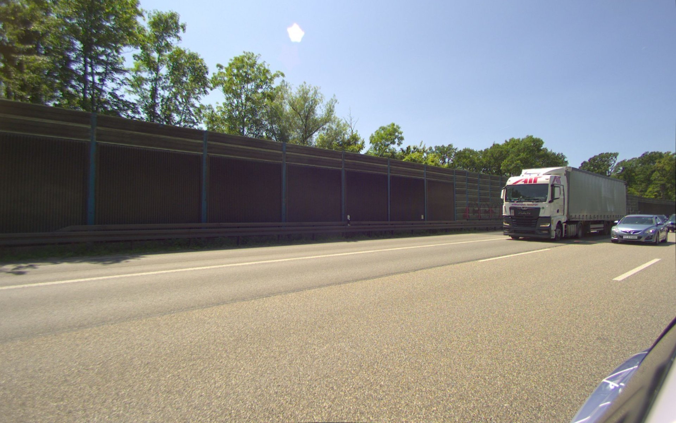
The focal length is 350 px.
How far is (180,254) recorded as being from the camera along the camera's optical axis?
11645 mm

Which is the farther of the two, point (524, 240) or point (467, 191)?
point (467, 191)

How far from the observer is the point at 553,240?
1860cm

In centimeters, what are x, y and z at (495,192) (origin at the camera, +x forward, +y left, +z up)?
(3218, -1497, 136)

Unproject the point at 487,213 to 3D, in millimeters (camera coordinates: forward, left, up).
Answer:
(31154, -13729, -533)

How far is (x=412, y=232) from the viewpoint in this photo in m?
23.0

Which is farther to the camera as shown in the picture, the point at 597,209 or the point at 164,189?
the point at 597,209

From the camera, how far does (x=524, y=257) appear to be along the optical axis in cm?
1139

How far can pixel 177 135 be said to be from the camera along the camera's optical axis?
14384 mm

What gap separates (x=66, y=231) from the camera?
11.1 meters

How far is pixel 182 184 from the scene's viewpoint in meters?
14.4

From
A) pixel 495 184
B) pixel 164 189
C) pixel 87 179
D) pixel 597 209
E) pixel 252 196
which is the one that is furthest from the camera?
pixel 495 184

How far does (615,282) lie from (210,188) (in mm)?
13869

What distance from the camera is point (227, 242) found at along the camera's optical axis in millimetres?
14822

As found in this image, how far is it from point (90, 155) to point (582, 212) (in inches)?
978

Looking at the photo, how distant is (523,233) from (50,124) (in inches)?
842

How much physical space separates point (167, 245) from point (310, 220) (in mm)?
7276

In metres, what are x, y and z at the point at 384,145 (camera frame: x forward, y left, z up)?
(30.77, -4.50, 5.24)

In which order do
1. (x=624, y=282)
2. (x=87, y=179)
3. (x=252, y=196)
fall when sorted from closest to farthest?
(x=624, y=282), (x=87, y=179), (x=252, y=196)

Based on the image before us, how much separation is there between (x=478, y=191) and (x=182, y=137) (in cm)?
2447

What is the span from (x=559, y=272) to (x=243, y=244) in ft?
36.9

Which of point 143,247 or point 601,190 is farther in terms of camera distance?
point 601,190

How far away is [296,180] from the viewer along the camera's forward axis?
59.2 ft
